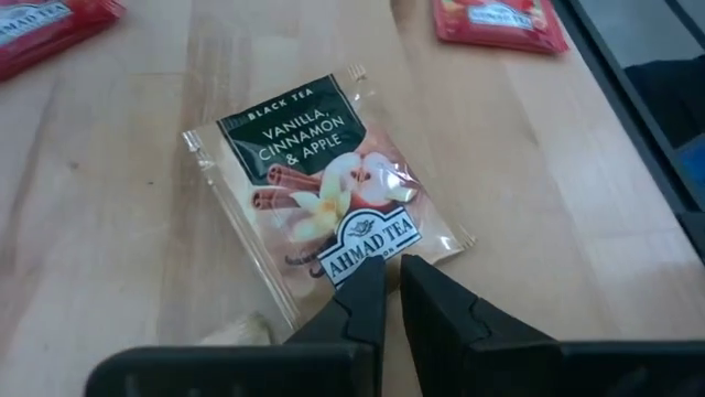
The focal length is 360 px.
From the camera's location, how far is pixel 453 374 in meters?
0.065

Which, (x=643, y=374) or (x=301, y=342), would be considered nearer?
(x=643, y=374)

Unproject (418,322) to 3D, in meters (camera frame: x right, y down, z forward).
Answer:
(0.015, 0.028, 0.084)

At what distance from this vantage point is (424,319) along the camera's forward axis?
0.079 meters

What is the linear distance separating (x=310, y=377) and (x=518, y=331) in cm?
4.2

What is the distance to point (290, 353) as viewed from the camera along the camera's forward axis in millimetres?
35

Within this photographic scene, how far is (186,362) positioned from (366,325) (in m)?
0.035

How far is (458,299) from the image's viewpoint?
0.241 feet

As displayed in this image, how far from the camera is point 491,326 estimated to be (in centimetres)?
6.2

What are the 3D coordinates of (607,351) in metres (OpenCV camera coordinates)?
(0.025, 0.015, 0.035)

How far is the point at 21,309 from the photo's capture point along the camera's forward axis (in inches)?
3.20

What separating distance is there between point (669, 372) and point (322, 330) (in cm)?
4.6

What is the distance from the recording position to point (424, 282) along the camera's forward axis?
0.267 ft

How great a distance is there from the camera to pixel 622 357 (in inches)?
1.37

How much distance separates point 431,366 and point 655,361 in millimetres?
48

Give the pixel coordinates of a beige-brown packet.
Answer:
[320, 199]
